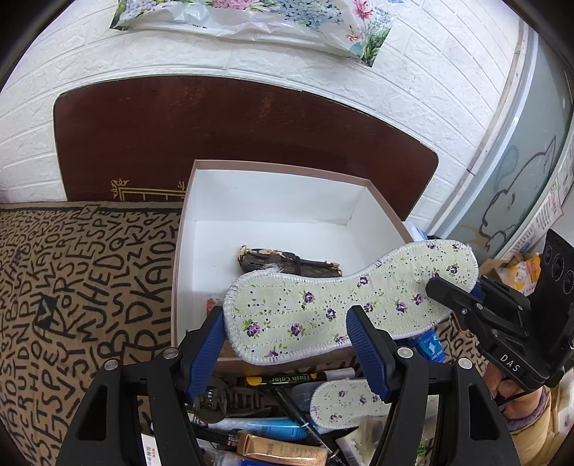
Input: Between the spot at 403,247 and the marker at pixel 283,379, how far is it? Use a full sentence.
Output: The 3D distance between the marker at pixel 283,379 and the spot at 403,247 comes to 19.0 cm.
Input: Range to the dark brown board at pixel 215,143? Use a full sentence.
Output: The dark brown board at pixel 215,143 sits 33.3 cm from the camera.
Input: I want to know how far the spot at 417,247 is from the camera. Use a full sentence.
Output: From where the picture was taken, the spot at 417,247 is about 17.1 cm away.
